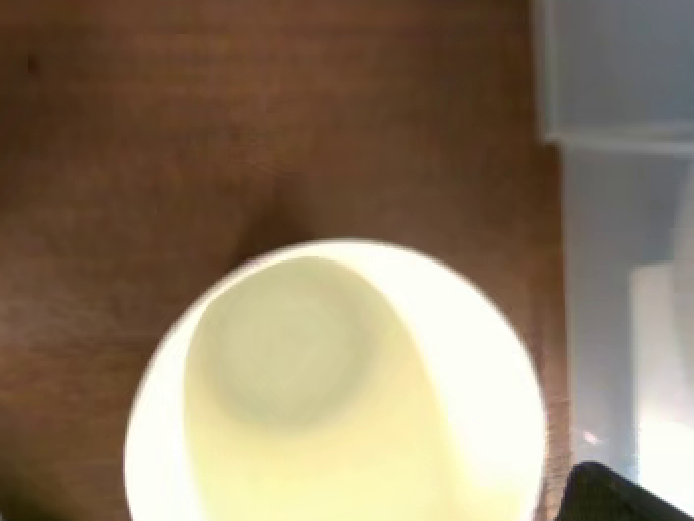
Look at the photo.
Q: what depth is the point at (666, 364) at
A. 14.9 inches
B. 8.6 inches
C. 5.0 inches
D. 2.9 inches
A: B.
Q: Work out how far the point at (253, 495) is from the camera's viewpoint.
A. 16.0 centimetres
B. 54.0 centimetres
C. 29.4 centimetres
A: A.
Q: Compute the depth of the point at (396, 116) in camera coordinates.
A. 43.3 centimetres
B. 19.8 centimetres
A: B.
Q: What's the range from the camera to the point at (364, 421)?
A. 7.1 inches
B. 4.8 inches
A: A.
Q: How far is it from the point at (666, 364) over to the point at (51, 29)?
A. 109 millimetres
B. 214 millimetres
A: B.
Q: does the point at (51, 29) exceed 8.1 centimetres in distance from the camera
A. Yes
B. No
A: A.
